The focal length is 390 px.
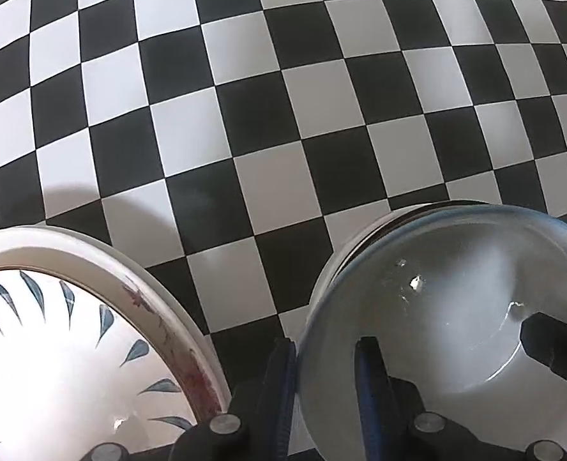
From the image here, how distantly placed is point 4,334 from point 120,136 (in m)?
0.135

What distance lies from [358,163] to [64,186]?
0.174 m

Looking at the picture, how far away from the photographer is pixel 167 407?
0.179 meters

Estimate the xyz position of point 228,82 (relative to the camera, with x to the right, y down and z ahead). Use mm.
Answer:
(-33, -85, 214)

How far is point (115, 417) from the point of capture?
0.185m

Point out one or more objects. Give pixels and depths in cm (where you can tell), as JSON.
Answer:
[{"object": "floral bowl", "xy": [460, 323]}, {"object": "larger white plate", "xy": [166, 297], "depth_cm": 17.7}, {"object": "checkered mat", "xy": [256, 68], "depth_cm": 21.5}]

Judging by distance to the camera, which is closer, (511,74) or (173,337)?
(173,337)

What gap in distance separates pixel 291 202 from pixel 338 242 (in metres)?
0.035

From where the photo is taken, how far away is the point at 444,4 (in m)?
0.225

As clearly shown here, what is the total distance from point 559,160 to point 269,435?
276mm

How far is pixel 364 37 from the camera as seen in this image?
0.722 ft

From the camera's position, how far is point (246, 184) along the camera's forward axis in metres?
0.215

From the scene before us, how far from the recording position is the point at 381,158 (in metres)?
0.221

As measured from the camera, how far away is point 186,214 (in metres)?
0.212

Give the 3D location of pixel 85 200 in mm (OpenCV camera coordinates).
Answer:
(-116, -18, 207)

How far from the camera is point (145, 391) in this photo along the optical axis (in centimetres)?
18.1
